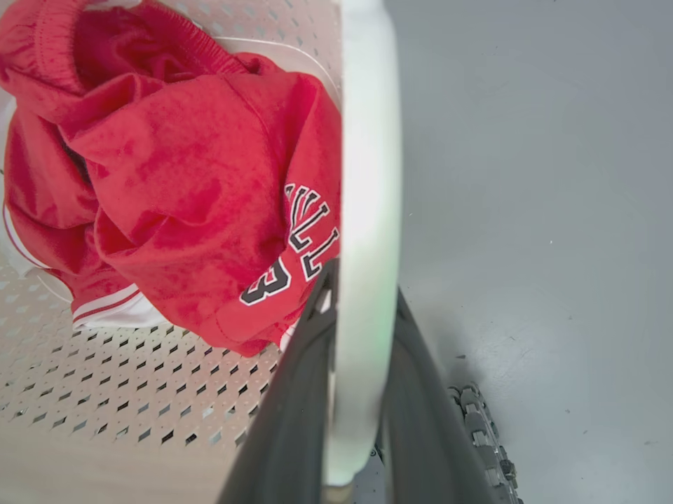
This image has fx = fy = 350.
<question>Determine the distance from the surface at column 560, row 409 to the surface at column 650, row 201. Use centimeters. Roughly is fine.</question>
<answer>28 centimeters.</answer>
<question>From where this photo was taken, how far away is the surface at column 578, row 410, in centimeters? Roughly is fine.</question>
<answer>42 centimeters.</answer>
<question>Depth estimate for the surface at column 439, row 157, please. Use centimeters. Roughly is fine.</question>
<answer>43 centimeters.</answer>
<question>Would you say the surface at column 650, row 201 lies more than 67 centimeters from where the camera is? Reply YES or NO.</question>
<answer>NO.</answer>
